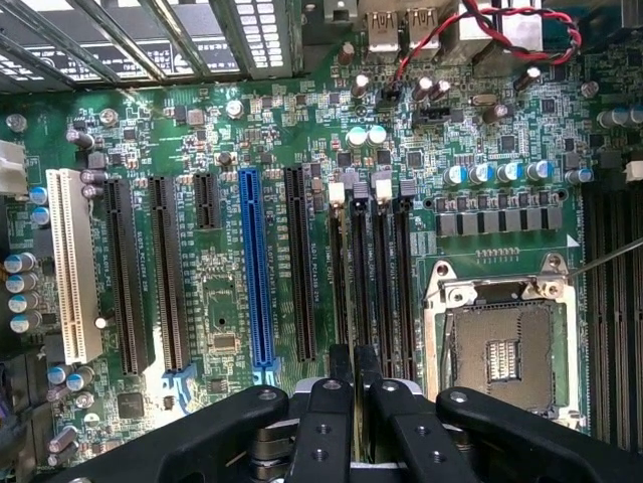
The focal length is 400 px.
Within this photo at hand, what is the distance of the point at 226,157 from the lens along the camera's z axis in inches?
7.31

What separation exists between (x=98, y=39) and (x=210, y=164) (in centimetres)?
7.9

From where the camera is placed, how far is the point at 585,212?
0.636ft

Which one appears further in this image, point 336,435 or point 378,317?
point 378,317

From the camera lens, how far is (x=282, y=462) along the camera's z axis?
0.10 metres

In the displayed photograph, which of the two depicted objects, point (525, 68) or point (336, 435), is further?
point (525, 68)

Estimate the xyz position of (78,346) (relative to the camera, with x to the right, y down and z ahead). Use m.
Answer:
(-0.107, 0.045, 0.174)

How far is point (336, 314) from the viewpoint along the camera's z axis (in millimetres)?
191

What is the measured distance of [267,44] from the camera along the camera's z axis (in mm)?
151

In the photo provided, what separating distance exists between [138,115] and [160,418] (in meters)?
0.15

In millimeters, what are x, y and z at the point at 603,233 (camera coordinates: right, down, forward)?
(140, -6, 194)

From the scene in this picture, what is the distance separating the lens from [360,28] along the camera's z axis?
17.8 cm

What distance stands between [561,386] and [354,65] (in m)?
0.19

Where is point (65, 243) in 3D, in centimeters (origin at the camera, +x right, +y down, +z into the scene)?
(-11.3, -0.1, 17.3)

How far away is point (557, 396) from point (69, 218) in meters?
0.25

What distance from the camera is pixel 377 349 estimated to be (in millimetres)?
191

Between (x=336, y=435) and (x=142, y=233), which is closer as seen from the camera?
(x=336, y=435)

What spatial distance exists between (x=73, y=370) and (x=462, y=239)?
198 millimetres

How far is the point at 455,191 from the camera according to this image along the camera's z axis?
191 millimetres

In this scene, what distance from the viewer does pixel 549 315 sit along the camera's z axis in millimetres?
195

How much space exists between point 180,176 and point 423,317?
135mm
